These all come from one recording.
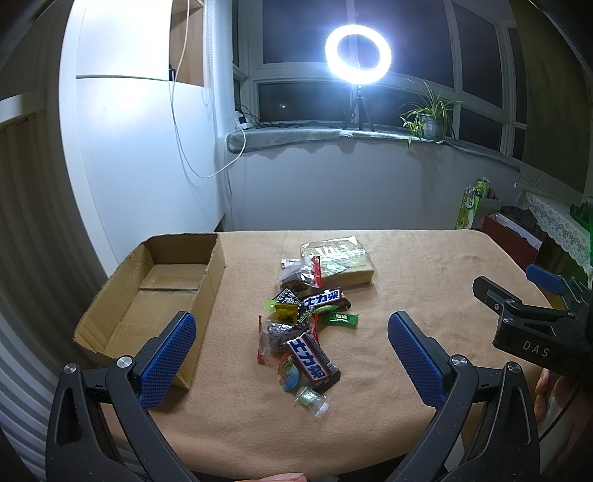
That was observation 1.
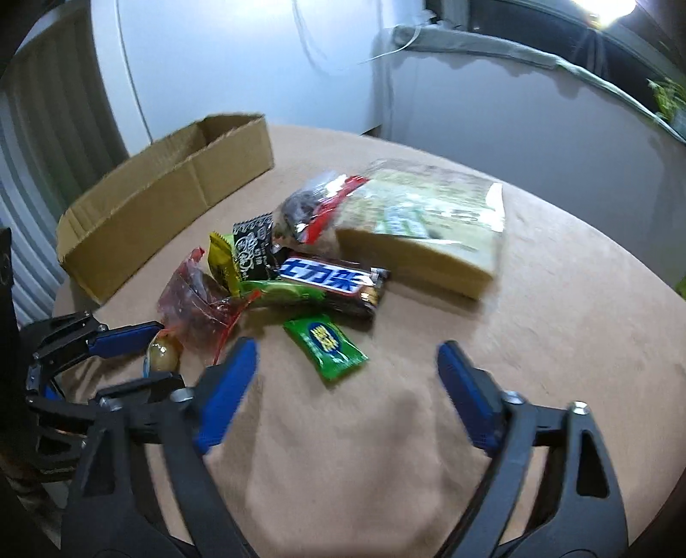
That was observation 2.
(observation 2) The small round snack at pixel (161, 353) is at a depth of 11.9 centimetres.
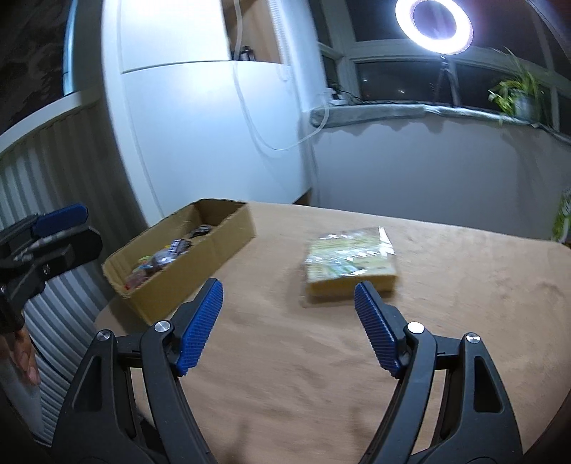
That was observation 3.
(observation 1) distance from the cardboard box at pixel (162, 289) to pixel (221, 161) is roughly 61.1 centimetres
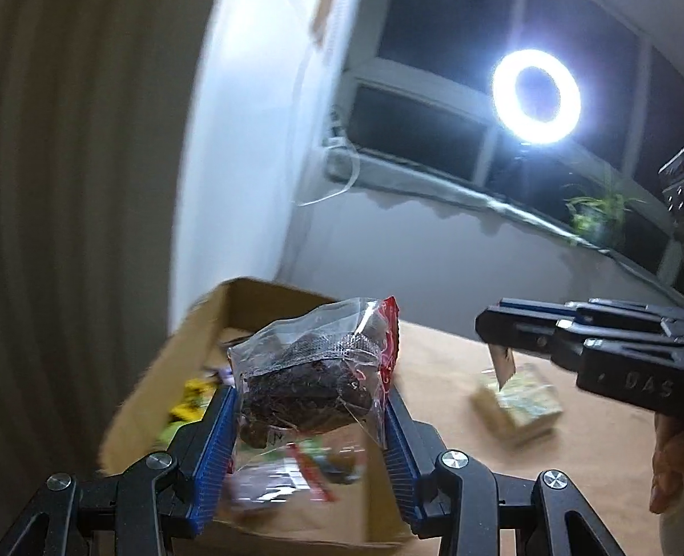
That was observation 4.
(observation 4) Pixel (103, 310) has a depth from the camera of 22.4 centimetres.
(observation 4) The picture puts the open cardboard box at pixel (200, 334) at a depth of 27.9 centimetres.
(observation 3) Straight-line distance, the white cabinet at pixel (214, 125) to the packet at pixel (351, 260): 44.7 centimetres.
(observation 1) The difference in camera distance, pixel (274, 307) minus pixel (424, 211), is -62.5 centimetres.
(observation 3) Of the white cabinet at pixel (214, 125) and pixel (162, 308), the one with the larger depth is the white cabinet at pixel (214, 125).
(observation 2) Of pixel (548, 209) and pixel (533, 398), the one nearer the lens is pixel (533, 398).
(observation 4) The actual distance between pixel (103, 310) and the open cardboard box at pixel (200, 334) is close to 8.7 centimetres.
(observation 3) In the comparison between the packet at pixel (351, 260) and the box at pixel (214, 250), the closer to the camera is the packet.
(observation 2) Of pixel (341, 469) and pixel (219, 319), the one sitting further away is pixel (219, 319).
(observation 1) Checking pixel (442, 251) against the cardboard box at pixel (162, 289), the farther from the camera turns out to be pixel (442, 251).
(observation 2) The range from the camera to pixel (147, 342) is 13.7 centimetres.
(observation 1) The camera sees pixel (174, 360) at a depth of 8.0 centimetres.
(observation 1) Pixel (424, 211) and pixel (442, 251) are 58.7 centimetres apart.
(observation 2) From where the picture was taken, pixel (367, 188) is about 17.4 centimetres away.
